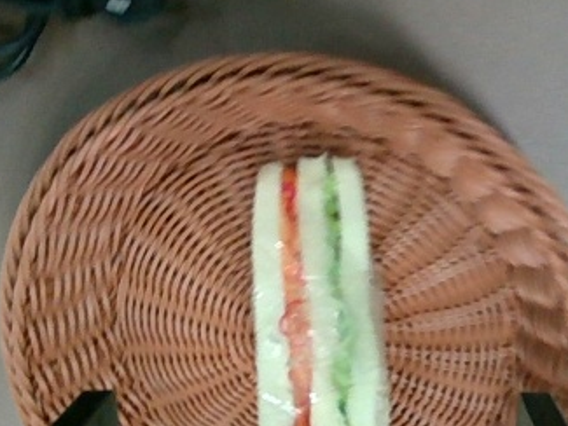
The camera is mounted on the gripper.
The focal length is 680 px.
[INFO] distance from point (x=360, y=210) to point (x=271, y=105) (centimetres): 6
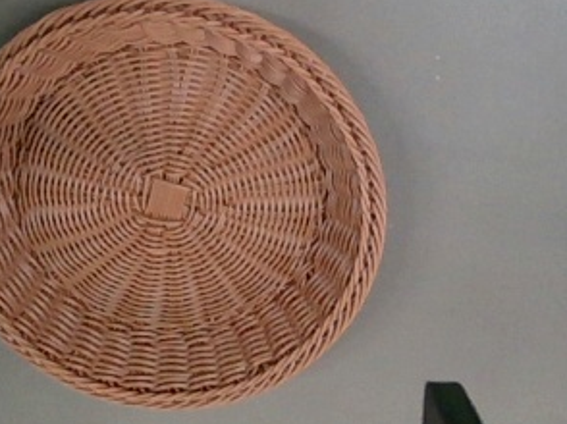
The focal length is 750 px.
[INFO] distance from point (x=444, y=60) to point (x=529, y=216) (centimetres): 14
